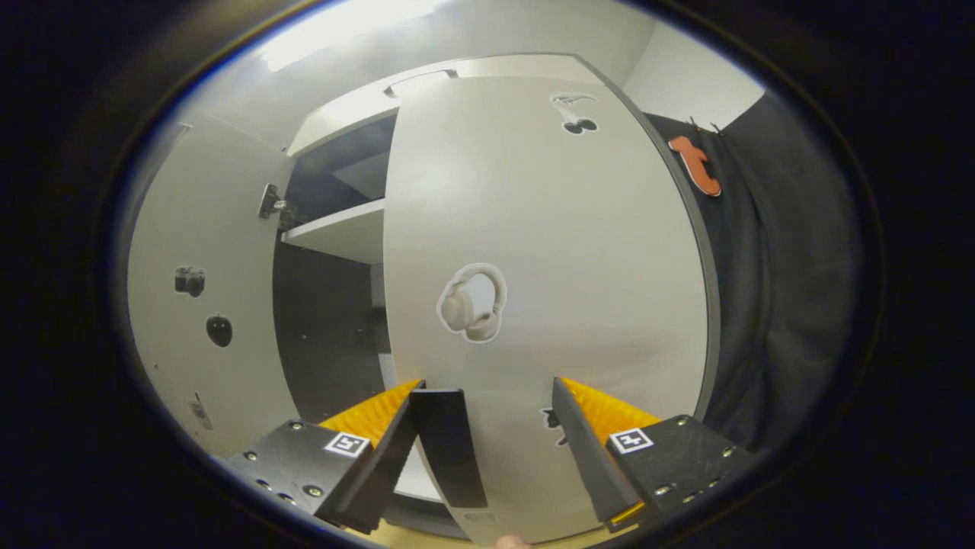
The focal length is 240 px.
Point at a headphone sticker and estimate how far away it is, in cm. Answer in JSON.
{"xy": [475, 326], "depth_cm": 15.1}
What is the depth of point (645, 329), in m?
0.140
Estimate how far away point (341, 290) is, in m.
0.400
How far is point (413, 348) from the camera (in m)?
0.151
